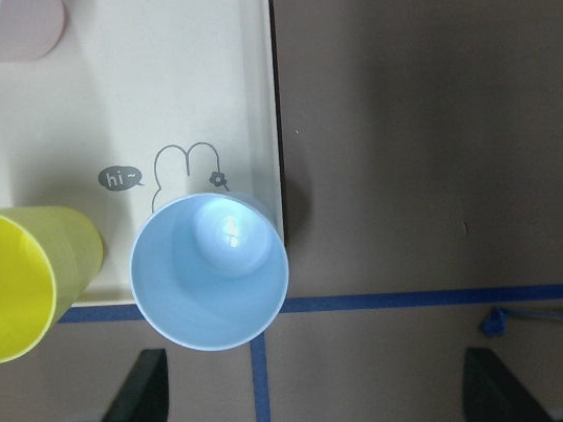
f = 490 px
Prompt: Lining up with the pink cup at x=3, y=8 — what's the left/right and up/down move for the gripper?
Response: left by 14.5 cm and up by 13.2 cm

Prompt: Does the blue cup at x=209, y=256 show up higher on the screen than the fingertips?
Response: yes

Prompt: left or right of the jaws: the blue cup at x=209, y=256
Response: left

